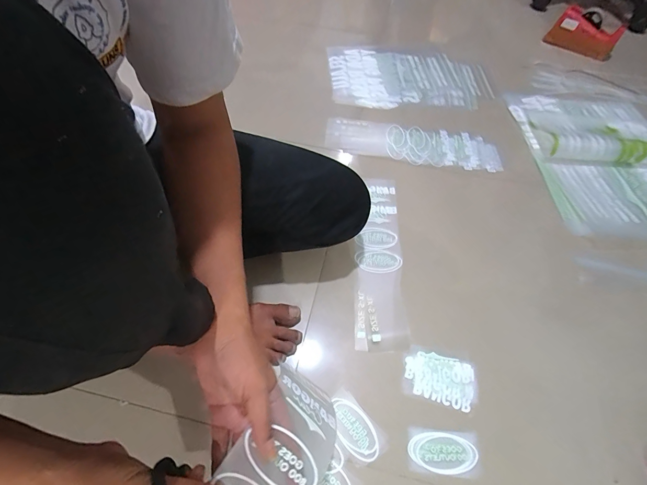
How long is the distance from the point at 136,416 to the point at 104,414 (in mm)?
43

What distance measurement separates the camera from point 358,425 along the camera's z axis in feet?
1.49

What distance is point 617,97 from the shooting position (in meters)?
0.91

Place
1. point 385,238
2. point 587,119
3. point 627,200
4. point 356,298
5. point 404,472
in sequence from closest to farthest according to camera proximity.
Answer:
1. point 404,472
2. point 356,298
3. point 385,238
4. point 627,200
5. point 587,119

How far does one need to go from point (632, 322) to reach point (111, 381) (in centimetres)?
82.1

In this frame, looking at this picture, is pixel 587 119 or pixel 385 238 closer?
pixel 385 238

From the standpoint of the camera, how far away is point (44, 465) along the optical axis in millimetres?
266

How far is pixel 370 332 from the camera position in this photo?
52.4 cm

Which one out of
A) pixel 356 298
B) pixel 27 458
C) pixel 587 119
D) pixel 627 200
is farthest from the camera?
pixel 587 119

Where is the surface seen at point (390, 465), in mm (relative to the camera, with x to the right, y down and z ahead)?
(90, 299, 429)

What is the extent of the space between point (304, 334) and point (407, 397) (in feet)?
0.60

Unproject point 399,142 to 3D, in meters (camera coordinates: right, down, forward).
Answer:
(0.184, -0.243, 0.783)

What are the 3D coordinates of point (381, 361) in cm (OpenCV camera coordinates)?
(9.0, 18.6, 50.3)

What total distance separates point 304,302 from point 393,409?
0.691 ft

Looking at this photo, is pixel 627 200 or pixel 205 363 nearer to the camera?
pixel 205 363

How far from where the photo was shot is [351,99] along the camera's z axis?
87.6 centimetres

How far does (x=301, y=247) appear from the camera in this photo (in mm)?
525

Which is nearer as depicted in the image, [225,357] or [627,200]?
[225,357]

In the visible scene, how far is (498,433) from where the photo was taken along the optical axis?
1.490ft

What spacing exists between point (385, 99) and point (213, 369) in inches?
31.14

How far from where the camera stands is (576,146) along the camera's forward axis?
0.73 meters

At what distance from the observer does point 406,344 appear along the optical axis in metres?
0.52

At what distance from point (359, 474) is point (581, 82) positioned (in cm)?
118.9
